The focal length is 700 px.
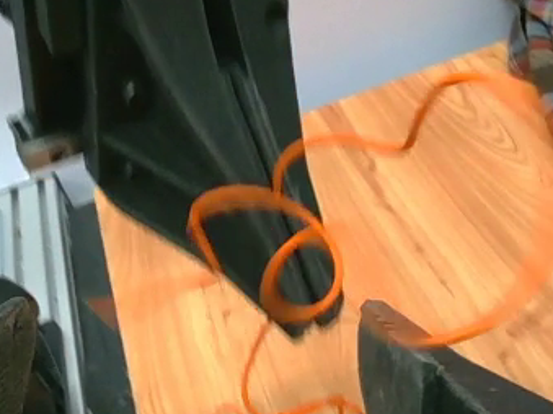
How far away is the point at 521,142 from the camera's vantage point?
2.096 feet

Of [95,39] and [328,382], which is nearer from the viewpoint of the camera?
[95,39]

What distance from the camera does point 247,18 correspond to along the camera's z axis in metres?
0.176

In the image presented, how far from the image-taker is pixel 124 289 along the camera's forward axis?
1.966 ft

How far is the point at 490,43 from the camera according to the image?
31.86 inches

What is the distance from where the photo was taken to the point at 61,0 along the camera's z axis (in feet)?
0.547

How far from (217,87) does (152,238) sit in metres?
0.480

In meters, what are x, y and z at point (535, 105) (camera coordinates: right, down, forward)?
(0.239, -0.094, 0.671)

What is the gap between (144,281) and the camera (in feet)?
1.977

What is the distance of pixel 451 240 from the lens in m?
0.573

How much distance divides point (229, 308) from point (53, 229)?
0.221 m

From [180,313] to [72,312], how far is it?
10.3cm

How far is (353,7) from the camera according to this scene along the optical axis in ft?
2.388

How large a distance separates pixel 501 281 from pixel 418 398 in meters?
0.454

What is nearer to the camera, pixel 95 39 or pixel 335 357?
pixel 95 39

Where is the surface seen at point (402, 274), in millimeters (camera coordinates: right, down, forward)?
(97, 53, 556)

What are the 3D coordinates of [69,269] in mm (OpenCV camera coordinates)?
(-195, 59, 644)

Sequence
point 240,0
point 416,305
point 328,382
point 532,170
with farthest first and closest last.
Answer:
point 532,170 > point 416,305 > point 328,382 > point 240,0

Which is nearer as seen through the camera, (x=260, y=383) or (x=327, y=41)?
(x=260, y=383)

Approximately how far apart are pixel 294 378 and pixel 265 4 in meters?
0.372

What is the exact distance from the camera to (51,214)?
2.276 feet

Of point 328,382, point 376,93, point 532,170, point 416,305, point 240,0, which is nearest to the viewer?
point 240,0

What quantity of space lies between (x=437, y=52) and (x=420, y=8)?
0.062 m
